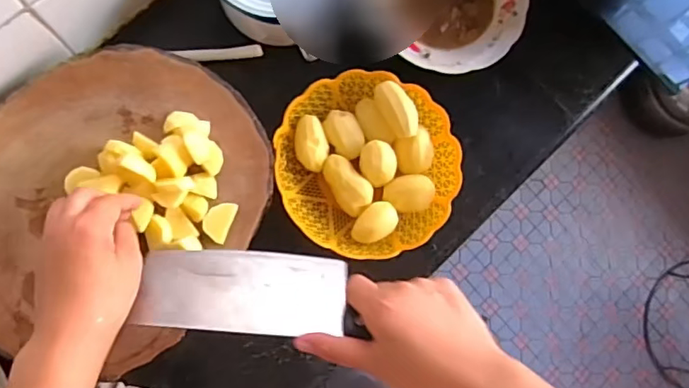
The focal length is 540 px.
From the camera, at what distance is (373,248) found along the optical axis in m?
0.600

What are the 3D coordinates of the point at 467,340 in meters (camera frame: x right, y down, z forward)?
(0.089, 0.106, 0.392)

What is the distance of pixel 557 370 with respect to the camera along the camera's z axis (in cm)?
139.5

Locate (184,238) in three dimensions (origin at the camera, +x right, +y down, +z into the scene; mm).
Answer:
(-157, 44, 534)

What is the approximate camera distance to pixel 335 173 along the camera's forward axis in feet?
1.954

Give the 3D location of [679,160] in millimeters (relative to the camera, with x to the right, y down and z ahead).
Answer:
(899, -90, 1453)

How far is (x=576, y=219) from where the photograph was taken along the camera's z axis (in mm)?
1466

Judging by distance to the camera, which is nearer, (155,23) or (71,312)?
(71,312)

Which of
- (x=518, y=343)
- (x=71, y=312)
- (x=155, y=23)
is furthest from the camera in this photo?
(x=518, y=343)

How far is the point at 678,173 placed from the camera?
1.462 meters

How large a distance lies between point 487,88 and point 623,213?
1040mm

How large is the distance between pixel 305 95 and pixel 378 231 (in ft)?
0.550

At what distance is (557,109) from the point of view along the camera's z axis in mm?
674

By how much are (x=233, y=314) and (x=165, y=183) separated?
154 mm

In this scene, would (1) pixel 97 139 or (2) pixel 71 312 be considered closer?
(2) pixel 71 312

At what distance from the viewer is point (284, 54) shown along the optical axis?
63.5 centimetres

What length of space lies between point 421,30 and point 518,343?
1.030 m

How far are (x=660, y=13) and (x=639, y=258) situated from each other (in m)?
1.007

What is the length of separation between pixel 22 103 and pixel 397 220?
40.5cm

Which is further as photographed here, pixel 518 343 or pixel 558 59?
pixel 518 343

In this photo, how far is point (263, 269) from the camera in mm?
484

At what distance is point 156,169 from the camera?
0.531m

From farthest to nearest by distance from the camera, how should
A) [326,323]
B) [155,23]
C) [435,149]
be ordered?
[155,23], [435,149], [326,323]
